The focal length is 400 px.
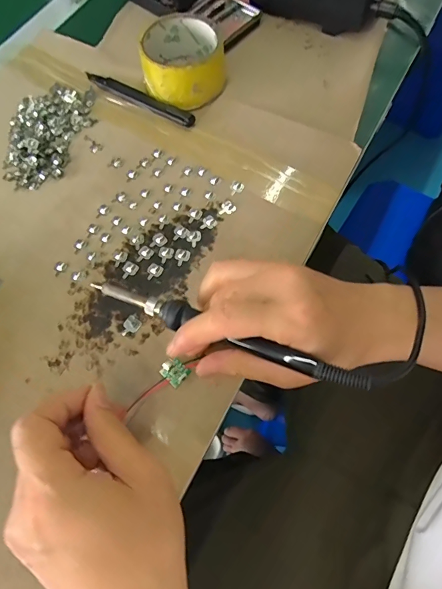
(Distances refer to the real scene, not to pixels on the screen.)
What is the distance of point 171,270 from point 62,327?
0.102 meters

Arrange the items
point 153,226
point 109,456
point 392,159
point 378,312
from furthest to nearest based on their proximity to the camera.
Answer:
point 392,159 → point 153,226 → point 378,312 → point 109,456

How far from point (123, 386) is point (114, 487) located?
0.115 meters

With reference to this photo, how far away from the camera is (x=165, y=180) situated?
0.386 meters

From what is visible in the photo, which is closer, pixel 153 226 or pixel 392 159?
pixel 153 226

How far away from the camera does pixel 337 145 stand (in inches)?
15.45

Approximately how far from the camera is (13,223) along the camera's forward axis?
370 mm

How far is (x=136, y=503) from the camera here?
0.199 m

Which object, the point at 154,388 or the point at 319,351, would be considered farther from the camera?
the point at 154,388

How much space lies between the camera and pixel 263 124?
41.3 cm

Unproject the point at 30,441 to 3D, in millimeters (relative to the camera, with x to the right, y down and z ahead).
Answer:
(-97, 75, 203)

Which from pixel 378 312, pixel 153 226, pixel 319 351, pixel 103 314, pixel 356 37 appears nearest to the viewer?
pixel 319 351

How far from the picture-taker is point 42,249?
358mm

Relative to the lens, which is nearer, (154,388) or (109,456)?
(109,456)

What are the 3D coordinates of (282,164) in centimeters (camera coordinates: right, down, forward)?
(6.0, -12.8, 39.2)

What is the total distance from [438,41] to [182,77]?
128.4cm

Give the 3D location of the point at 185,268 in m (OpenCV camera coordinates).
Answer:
(-0.031, -0.022, 0.348)

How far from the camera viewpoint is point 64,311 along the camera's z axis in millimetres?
333

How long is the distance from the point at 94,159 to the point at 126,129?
4.9cm

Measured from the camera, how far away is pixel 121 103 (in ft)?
1.393

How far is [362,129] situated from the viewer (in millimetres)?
410

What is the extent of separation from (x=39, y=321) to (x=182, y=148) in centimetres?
21.3

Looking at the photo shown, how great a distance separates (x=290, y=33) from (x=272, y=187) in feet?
0.758
